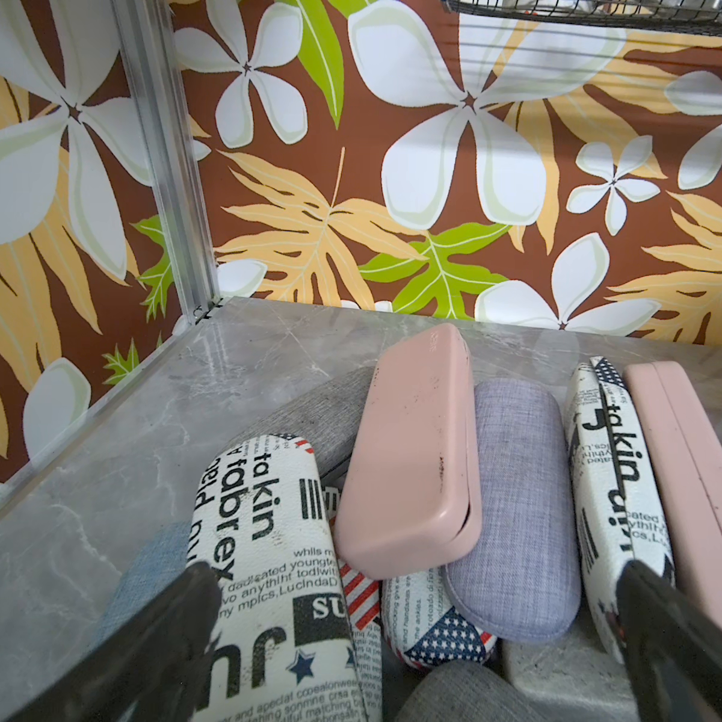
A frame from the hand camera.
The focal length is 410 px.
Assuming grippers parked at each side edge of the image and the closer one picks things up, will the left gripper pick up the grey case @ (515, 582)?
A) no B) yes
Answer: A)
If this photo were printed on thin paper, held up to a light and viewed from the back, on which side would the grey case @ (515, 582) be: right or left?
A) left B) right
Answer: A)
